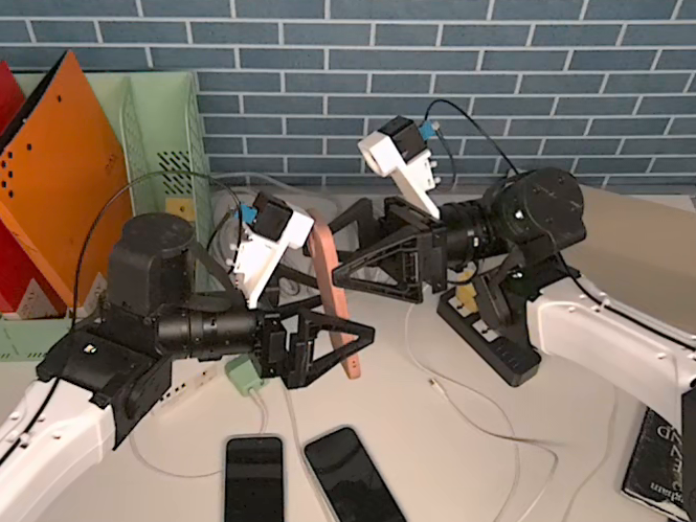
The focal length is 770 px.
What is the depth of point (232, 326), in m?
0.648
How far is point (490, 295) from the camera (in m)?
0.701
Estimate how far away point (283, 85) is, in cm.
112.0
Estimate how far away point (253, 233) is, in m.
0.641
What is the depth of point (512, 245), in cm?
67.8
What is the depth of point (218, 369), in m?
0.993
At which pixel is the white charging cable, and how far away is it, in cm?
(510, 495), 92.1 cm
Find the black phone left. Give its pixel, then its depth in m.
(253, 466), 0.937 m
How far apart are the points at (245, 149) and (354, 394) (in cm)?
43.6
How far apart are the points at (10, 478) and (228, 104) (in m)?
0.760
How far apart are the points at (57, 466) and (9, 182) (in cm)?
42.6
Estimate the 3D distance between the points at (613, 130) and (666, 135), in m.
0.092
